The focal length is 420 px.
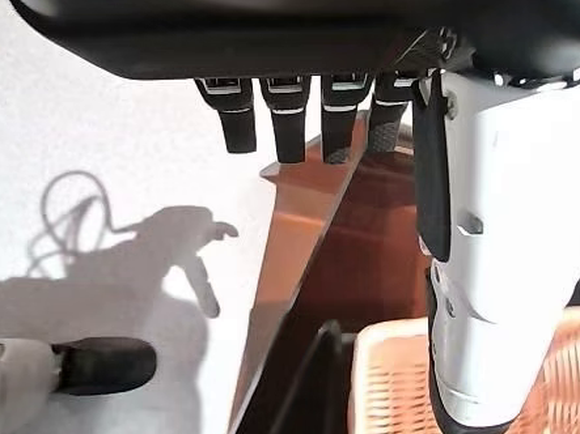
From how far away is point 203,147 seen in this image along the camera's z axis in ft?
2.183

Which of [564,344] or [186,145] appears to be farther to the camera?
[186,145]

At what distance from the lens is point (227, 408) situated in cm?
58.3

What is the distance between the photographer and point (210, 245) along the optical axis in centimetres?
63.1

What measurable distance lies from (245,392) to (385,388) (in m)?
0.314

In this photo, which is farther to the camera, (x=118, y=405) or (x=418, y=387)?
(x=118, y=405)

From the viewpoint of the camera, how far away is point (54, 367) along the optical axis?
491 mm

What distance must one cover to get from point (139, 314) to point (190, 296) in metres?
0.068

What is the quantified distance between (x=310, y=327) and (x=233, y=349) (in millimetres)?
185

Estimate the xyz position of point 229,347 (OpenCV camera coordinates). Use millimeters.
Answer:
(-82, 178, 604)

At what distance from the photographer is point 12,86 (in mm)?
600

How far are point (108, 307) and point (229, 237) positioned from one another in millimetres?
184

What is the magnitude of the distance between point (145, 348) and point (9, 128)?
34.8 centimetres

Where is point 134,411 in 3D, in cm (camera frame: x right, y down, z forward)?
(-19.1, 23.8, 55.1)

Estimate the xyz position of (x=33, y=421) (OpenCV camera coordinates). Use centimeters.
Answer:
(-29.3, 23.3, 51.8)

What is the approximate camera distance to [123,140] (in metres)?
0.629

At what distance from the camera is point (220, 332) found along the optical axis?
605 mm

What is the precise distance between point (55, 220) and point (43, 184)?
0.052m

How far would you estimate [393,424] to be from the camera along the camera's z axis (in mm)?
327

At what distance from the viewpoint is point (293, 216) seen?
26.94 inches

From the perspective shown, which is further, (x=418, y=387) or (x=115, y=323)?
(x=115, y=323)
